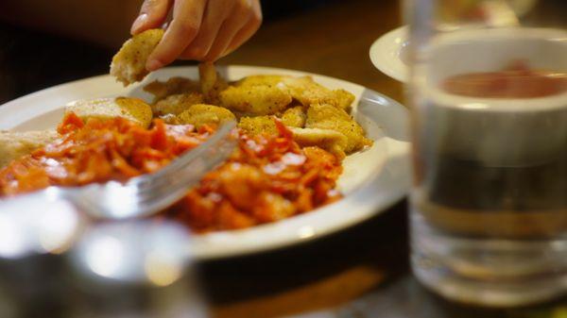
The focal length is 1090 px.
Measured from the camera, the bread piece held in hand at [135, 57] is 80 cm away.
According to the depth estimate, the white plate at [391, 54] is 79 cm from the camera.
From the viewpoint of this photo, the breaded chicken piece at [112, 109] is 78 cm away.
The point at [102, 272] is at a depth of 57 cm.
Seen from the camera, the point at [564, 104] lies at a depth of 60 cm.
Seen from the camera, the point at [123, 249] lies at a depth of 58 cm.
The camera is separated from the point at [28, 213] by 60 cm.
